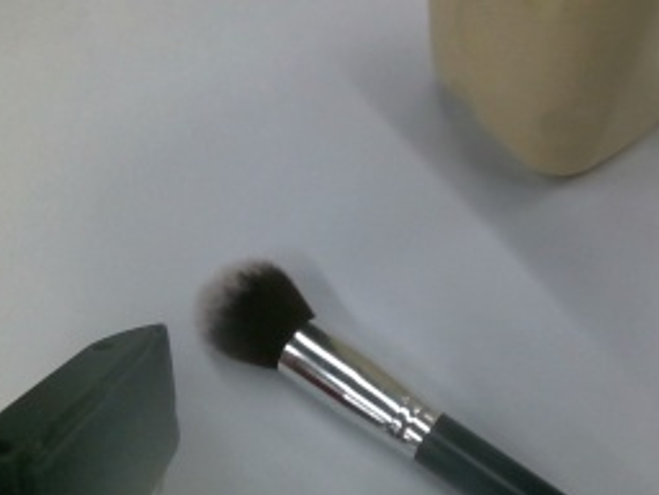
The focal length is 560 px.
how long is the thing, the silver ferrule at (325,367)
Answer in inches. 2.0 in
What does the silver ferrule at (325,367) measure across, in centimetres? 1.8 cm
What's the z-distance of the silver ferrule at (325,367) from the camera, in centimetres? 17.2 cm
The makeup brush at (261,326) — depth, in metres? 0.176 m
